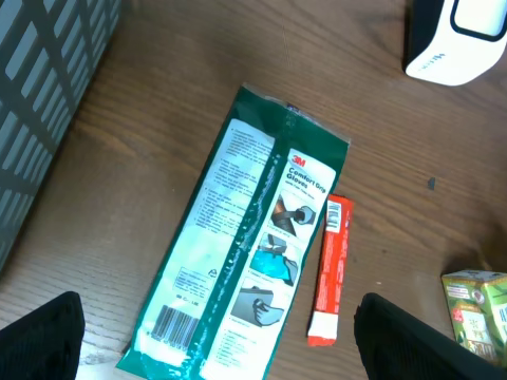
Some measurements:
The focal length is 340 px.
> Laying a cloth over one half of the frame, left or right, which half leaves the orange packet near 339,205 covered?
Right.
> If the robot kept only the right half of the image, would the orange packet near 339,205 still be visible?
Yes.
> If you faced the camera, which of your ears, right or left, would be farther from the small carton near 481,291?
Right.
